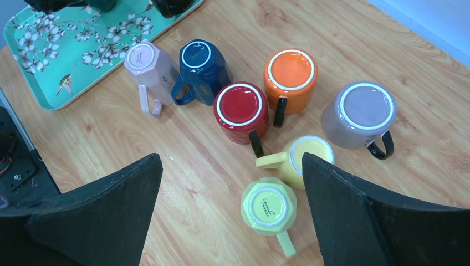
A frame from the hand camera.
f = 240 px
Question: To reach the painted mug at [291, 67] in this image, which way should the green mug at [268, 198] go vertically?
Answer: Up

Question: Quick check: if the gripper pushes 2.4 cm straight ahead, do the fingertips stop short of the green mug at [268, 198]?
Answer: Yes

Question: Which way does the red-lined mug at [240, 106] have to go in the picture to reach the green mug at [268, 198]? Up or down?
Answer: Down

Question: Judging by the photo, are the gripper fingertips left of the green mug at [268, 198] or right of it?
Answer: Left

